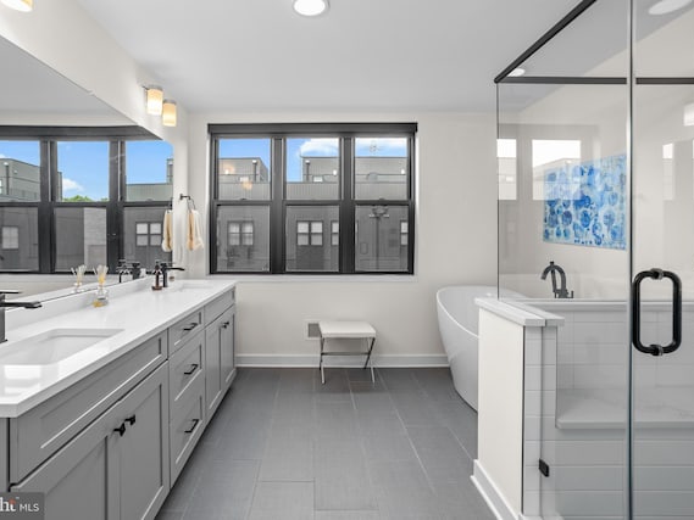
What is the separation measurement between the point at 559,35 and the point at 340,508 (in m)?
2.27

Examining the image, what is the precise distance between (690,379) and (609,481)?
515 mm

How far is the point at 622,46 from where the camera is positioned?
143cm

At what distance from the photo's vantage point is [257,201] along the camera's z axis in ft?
14.5

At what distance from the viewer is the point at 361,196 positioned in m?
4.46

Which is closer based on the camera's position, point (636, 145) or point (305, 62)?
point (636, 145)

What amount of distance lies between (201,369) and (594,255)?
7.04 ft

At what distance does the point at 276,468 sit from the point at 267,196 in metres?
2.70

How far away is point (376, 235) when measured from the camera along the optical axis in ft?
14.7

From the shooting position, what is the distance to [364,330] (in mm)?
3849

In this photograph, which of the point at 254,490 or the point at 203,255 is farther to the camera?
the point at 203,255

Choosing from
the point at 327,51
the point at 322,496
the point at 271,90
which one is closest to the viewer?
the point at 322,496

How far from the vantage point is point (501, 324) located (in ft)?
6.71

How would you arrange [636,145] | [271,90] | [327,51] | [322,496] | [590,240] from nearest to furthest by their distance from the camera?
[636,145] < [590,240] < [322,496] < [327,51] < [271,90]

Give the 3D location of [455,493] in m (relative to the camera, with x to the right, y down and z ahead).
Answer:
(0.53, 1.14, 2.19)

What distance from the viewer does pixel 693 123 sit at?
4.03 feet

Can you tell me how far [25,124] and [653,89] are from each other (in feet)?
8.03

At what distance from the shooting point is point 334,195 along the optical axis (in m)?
4.45

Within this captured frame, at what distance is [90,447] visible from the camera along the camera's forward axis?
1.35 m

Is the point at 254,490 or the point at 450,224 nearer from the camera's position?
the point at 254,490

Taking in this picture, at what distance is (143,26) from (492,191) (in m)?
3.20

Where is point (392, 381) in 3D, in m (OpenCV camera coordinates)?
(0.40, 1.07, 3.93)

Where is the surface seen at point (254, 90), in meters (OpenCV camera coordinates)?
(-0.76, -1.39, 3.69)
